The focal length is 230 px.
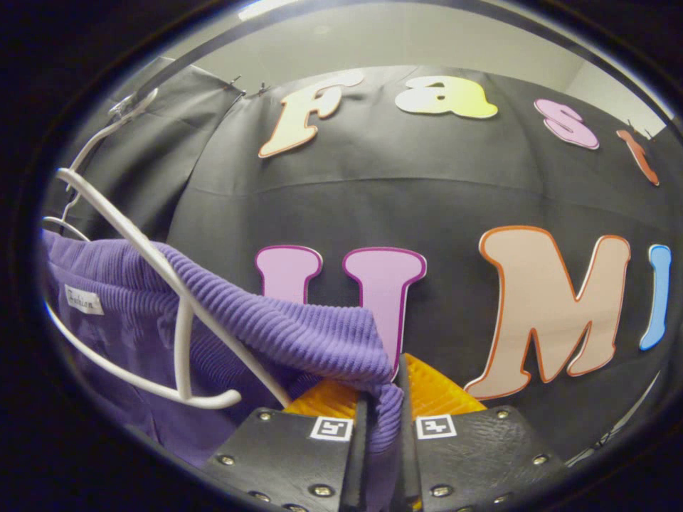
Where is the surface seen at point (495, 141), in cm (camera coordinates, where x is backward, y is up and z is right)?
(-30.3, 25.1, 27.3)

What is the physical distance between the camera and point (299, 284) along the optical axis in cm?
36.4

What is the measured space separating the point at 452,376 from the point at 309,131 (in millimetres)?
604

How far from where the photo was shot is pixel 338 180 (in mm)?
382

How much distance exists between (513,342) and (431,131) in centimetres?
43.5

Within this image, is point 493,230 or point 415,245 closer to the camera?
point 493,230

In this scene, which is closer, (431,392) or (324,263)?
(431,392)

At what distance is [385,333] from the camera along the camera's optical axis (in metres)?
0.306

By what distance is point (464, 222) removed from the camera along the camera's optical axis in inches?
11.39

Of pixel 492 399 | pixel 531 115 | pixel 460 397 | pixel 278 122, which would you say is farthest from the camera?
pixel 278 122

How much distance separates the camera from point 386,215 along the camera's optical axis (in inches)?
13.19

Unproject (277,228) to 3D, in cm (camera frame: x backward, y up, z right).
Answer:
(-40.6, 5.7, -12.0)

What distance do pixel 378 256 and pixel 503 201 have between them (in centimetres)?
21.9

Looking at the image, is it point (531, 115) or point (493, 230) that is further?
point (531, 115)

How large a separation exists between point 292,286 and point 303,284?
0.068 ft

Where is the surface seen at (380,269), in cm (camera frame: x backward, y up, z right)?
(-31.9, -2.1, 5.6)

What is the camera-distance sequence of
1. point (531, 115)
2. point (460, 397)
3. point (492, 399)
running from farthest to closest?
point (531, 115) → point (492, 399) → point (460, 397)

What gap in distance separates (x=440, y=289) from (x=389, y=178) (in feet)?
0.708

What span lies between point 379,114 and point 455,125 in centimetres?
16.5

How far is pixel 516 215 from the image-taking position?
0.855 ft

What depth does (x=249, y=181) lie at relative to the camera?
0.474 metres

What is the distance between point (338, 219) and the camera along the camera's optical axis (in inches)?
14.36

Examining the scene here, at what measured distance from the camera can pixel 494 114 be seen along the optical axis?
1.050 ft
